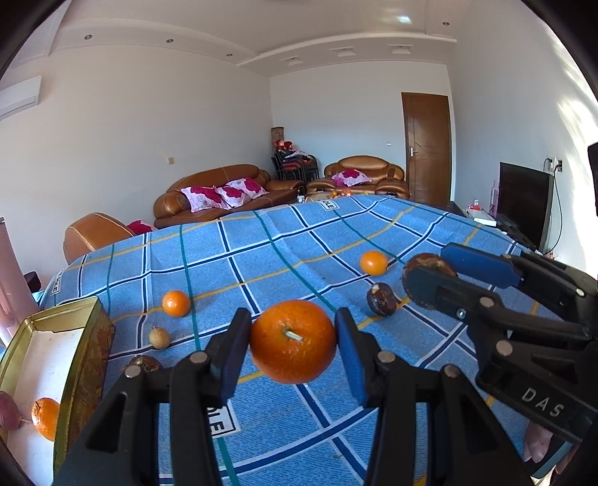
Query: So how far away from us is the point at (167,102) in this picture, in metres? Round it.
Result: 2.1m.
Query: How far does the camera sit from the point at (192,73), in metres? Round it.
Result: 2.3m.
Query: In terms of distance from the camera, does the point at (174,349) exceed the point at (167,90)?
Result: No.
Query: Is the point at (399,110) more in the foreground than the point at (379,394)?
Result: No.
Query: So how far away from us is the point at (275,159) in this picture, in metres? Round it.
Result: 3.9m.
